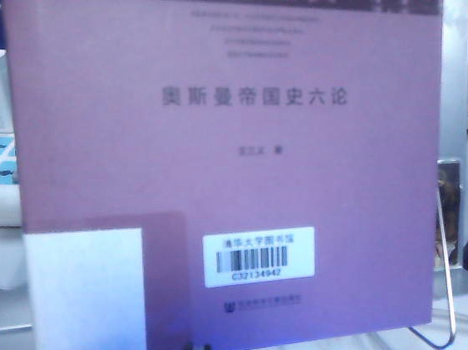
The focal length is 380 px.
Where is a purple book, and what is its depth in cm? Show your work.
Position in the image: (228, 166)
Edge pixels: (20, 188), (435, 188)
Span in the image = 435 − 20 = 415 px
True span ≈ 14.7 cm
Distance from the camera = focal length × true span / span in the image = 380 × 14.7 / 415 = 13.5 cm
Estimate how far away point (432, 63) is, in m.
0.14
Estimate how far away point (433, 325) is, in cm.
26.2
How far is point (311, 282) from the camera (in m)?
0.14
